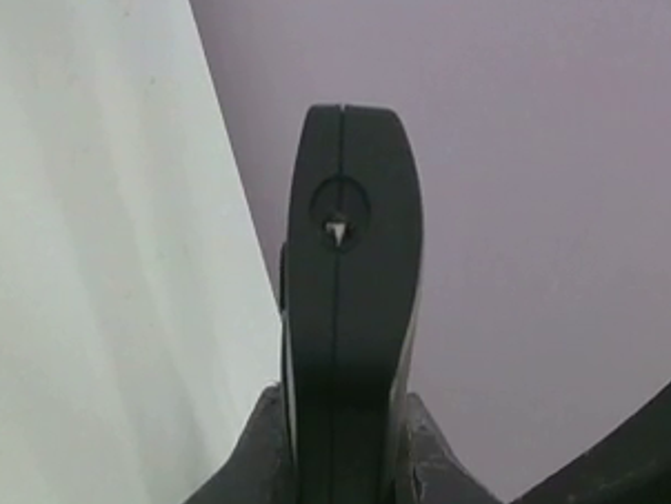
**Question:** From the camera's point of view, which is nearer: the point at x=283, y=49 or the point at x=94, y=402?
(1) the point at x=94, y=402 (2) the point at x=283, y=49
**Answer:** (1) the point at x=94, y=402

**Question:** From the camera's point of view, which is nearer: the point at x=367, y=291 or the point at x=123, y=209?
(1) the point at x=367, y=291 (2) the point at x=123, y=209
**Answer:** (1) the point at x=367, y=291

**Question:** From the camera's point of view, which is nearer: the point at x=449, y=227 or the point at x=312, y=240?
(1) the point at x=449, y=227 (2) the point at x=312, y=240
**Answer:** (2) the point at x=312, y=240

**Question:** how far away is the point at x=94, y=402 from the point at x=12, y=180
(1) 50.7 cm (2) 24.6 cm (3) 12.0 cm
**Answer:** (3) 12.0 cm

